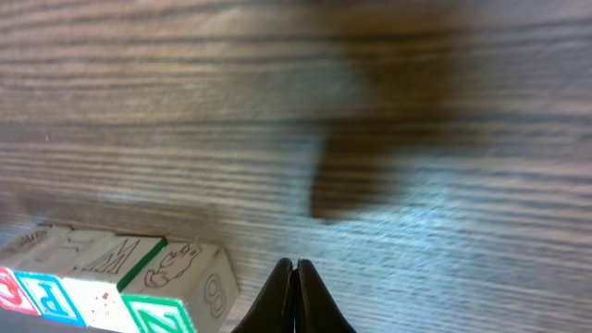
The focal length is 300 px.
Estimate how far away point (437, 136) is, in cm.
8.5
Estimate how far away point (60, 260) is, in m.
0.13
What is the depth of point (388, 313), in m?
0.12
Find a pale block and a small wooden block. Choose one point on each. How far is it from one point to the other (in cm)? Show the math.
Pale block: at (46, 266), depth ≈ 12.9 cm
Small wooden block: at (179, 296), depth ≈ 10.5 cm
Offset across the image ≈ 6.7 cm
Depth offset = 12.9 - 10.5 = 2.4 cm
Distance = sqrt(offset across the image^2 + depth offset^2) = sqrt(6.7^2 + 2.4^2) = 7.1 cm
